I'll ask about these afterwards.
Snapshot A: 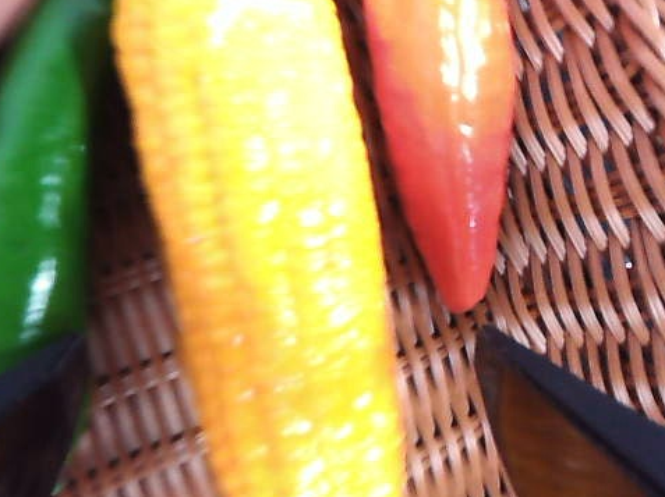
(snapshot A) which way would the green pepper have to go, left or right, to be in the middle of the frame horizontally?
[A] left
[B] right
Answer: B
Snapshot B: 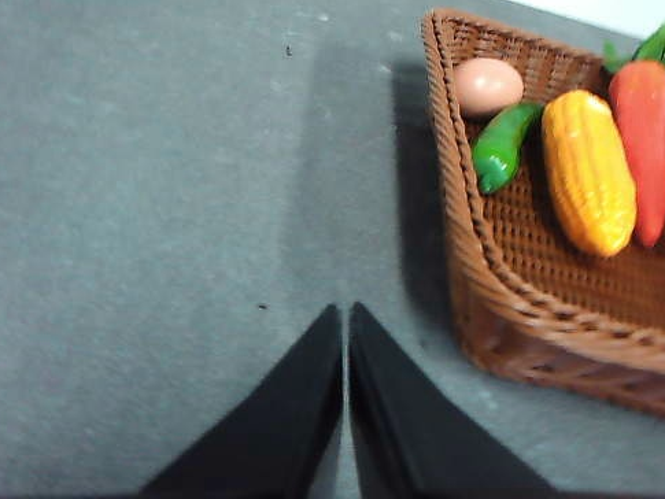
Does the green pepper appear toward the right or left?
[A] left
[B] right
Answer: B
